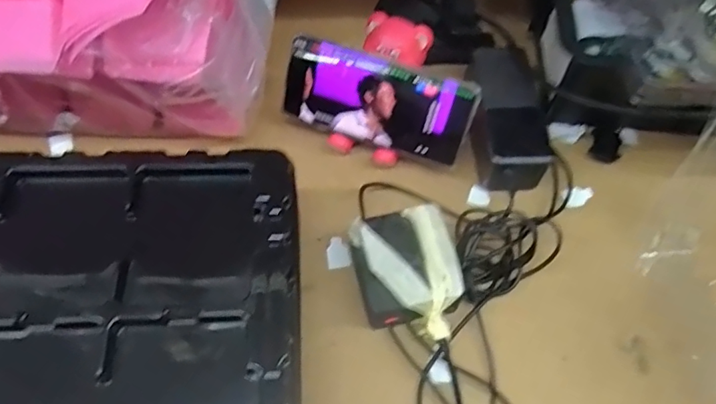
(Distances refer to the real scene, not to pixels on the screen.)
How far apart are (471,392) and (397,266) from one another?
0.110 meters

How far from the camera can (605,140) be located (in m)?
0.492

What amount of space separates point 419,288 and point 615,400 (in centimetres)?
17.1

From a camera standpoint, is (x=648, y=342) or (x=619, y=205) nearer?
(x=648, y=342)

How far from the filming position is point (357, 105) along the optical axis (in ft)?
1.511

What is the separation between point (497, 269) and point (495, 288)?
0.63 inches

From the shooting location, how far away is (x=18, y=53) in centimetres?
35.7

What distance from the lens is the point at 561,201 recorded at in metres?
0.460

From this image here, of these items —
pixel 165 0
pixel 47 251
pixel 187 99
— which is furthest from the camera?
pixel 47 251

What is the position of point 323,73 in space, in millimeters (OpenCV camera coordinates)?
(-29, -110, 453)

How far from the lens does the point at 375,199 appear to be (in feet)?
1.498

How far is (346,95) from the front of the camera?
459 mm

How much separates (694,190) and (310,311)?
341 mm

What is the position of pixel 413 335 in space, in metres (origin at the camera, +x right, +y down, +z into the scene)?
(0.043, 0.103, 0.411)

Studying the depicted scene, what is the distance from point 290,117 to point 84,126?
0.185 meters

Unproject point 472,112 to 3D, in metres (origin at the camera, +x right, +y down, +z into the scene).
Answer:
(0.094, -0.073, 0.435)

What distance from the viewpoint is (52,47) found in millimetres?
351

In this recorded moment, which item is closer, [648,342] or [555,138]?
[648,342]

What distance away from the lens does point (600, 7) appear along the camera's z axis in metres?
0.446

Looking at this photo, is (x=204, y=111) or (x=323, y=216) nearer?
(x=204, y=111)

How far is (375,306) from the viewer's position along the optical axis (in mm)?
388

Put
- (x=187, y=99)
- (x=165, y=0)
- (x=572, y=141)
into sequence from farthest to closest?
(x=572, y=141), (x=187, y=99), (x=165, y=0)

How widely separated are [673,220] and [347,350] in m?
0.292
